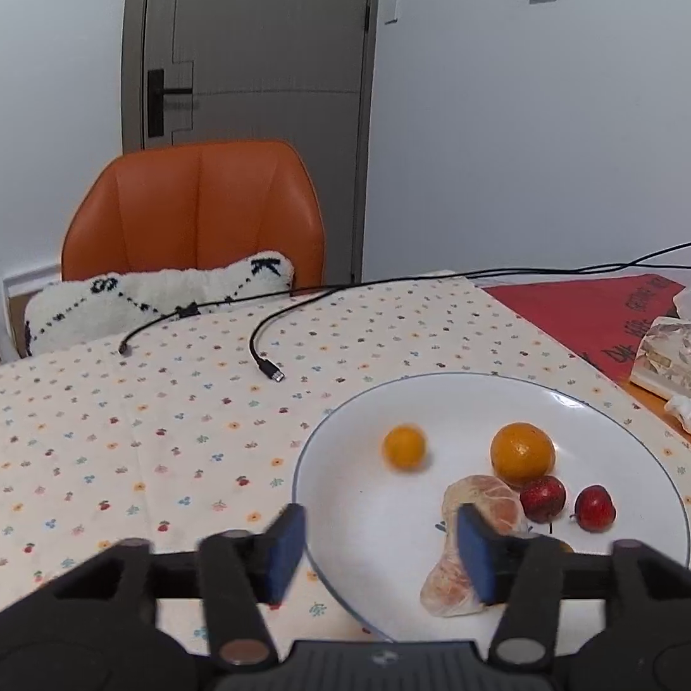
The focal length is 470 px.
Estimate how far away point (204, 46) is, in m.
1.115
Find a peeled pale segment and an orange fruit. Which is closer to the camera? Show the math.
Peeled pale segment: pixel (445, 595), depth ≈ 19.3 cm
Orange fruit: pixel (522, 455), depth ≈ 25.2 cm
Depths: 19.3 < 25.2
Closer to the camera: peeled pale segment
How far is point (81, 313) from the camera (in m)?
0.616
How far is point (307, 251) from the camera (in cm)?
71.1
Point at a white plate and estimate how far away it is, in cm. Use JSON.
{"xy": [375, 540], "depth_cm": 23.2}
